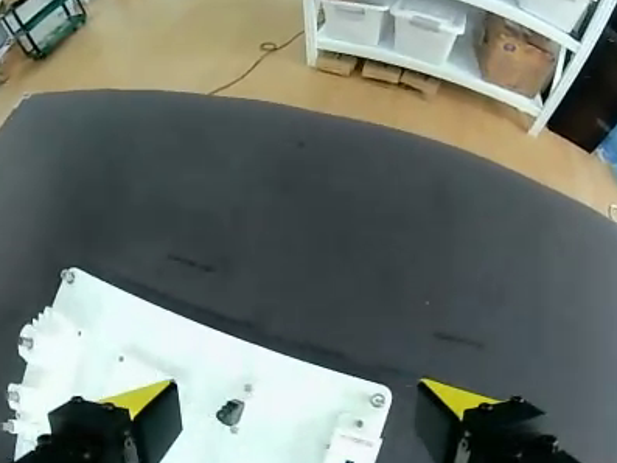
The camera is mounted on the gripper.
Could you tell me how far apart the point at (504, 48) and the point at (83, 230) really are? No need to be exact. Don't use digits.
One thousand three hundred eighty-nine millimetres.
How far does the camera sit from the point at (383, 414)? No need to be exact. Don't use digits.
One hundred ninety millimetres.
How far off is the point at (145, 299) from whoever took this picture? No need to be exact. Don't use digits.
Two hundred forty millimetres.
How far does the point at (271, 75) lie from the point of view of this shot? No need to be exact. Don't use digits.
One thousand three hundred seventy-one millimetres.
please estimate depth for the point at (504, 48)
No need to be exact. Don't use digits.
Nine hundred sixty-one millimetres.
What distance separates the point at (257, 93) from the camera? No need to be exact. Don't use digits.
One thousand three hundred eighteen millimetres.
